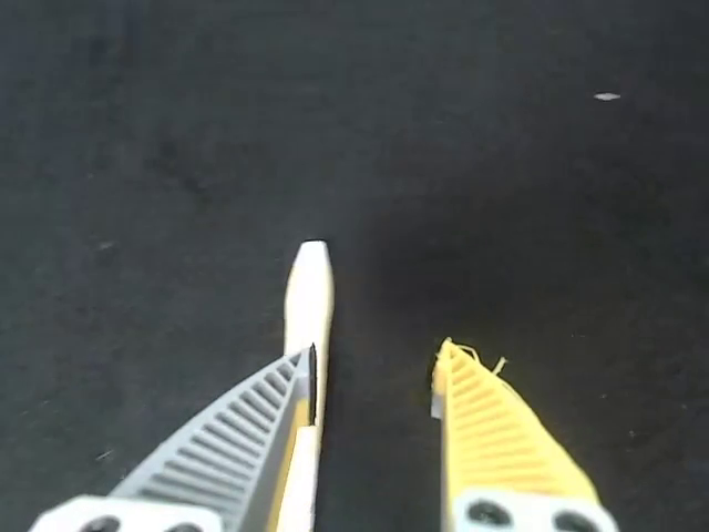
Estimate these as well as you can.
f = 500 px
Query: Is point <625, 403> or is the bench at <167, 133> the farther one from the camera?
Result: Point <625, 403>
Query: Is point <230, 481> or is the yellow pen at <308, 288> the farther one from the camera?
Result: The yellow pen at <308, 288>
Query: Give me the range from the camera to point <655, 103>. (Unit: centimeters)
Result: 12.5 centimeters
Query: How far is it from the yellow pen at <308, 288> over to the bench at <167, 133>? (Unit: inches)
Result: 2.1 inches
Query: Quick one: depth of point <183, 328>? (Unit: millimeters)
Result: 148 millimeters
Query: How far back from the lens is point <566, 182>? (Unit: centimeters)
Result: 13.2 centimeters
